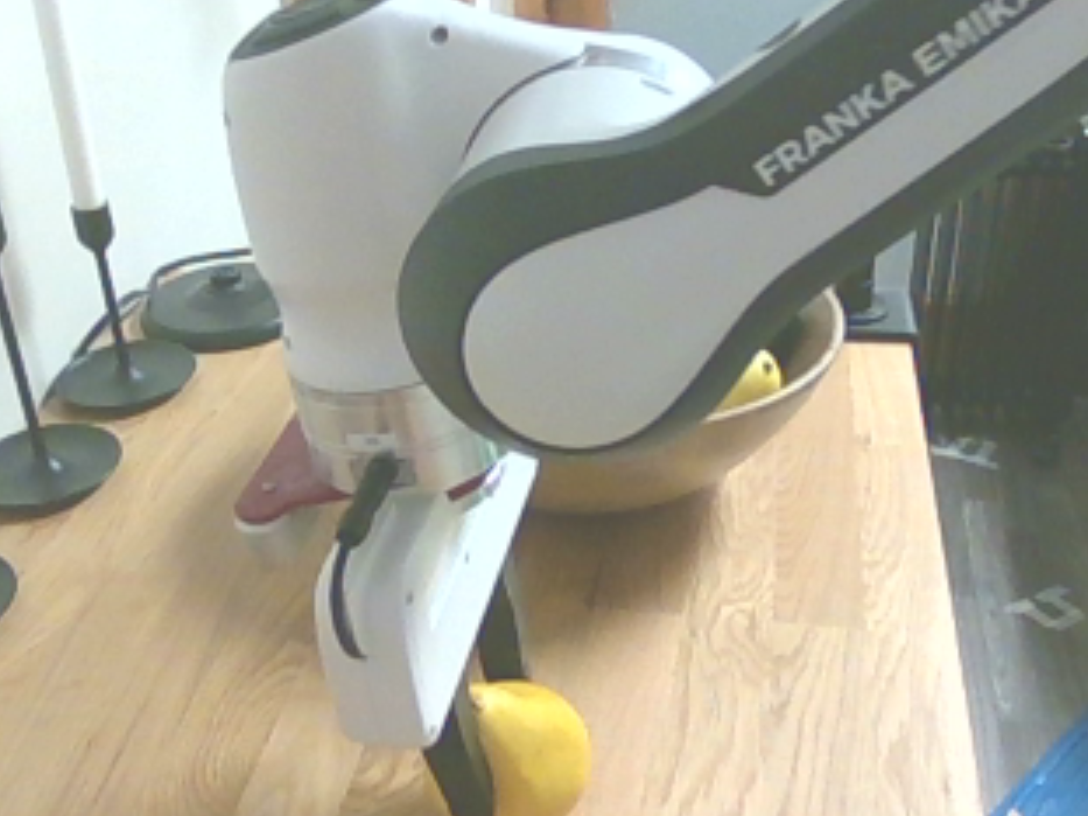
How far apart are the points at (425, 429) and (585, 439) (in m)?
0.12
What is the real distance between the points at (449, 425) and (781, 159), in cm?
18.4
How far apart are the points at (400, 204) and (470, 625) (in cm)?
17.9
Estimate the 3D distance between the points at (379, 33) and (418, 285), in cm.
9.7
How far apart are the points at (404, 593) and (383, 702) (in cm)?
4.2
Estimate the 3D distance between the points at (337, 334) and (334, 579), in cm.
8.6
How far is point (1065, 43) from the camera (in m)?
0.34
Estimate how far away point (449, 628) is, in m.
0.52
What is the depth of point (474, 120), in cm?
46.4
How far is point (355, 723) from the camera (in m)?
0.50
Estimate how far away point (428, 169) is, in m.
0.46
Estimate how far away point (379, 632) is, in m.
0.48
